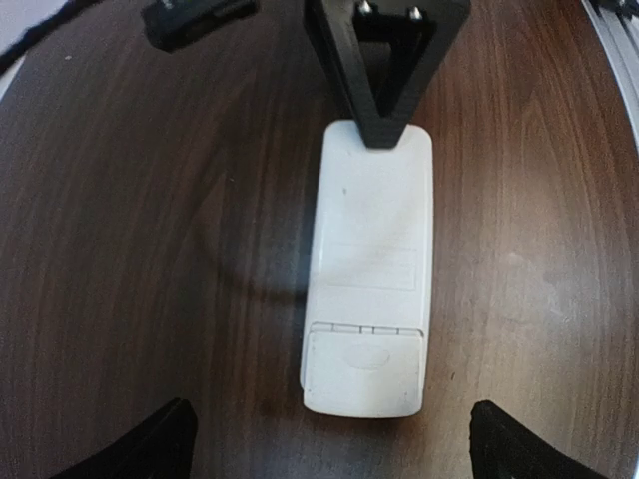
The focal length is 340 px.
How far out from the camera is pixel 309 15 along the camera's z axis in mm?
144

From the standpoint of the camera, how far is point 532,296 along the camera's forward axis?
0.146 metres

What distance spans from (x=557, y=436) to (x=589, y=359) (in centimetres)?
4.4

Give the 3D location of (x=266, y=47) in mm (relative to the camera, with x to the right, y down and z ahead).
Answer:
(-44, -144, 208)

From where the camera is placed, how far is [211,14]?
0.120 m

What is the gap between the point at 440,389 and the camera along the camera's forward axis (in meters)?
0.143

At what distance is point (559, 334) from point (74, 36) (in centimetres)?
54.2

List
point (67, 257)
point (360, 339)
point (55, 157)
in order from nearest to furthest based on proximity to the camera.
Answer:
point (360, 339), point (67, 257), point (55, 157)

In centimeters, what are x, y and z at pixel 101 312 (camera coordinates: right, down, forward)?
(-14.2, 3.9, 17.5)

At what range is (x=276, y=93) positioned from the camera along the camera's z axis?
0.638 ft

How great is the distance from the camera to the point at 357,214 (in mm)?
148

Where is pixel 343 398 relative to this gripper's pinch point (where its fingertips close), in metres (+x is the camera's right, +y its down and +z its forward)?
(0.006, 0.010, 0.039)

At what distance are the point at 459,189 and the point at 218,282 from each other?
136 mm

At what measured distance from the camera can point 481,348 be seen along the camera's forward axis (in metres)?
0.144

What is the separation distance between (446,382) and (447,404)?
0.036 ft

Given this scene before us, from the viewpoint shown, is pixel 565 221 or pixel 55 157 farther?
pixel 55 157

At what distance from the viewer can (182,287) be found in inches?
6.75

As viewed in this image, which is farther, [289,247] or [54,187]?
[54,187]

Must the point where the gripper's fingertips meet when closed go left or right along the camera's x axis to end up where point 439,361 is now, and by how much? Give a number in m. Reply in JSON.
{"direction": "right", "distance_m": 0.051}

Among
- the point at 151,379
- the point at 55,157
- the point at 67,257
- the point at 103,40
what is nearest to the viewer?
the point at 151,379

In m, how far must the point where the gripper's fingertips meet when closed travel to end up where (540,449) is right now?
0.060

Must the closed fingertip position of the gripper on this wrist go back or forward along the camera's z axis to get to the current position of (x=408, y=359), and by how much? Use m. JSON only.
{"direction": "forward", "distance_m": 0.039}

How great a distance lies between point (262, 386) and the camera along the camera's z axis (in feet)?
0.504

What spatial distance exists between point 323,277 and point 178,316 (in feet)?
0.283

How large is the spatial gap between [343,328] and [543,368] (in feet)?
0.342

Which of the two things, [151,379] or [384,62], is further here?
[384,62]

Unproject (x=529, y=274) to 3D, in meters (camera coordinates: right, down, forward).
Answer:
(0.102, 0.013, 0.149)
